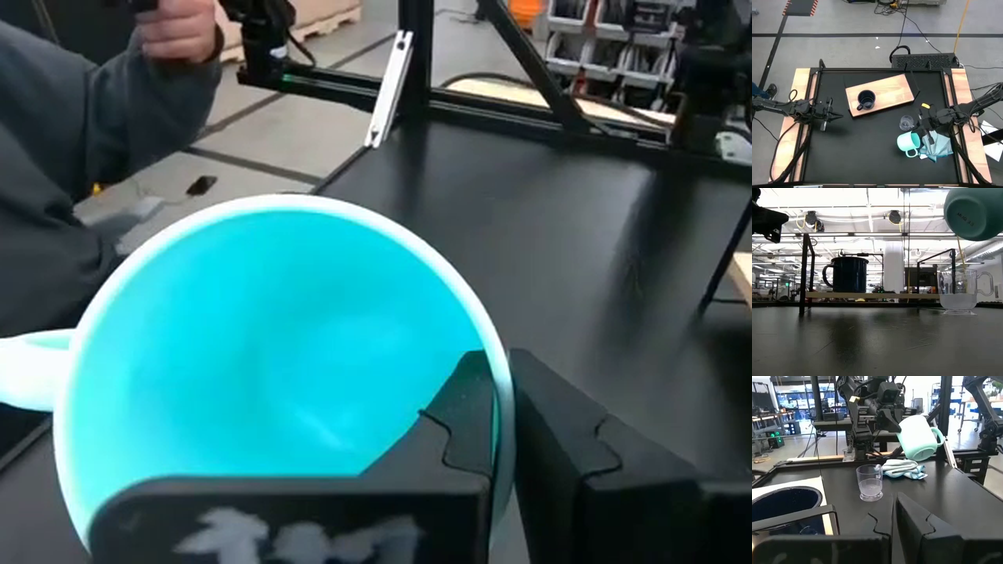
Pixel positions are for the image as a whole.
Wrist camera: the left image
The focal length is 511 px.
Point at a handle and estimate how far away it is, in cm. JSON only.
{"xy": [8, 368], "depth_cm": 11.4}
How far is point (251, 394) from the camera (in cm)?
14.2
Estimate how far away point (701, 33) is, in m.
0.499
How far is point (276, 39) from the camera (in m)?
0.700
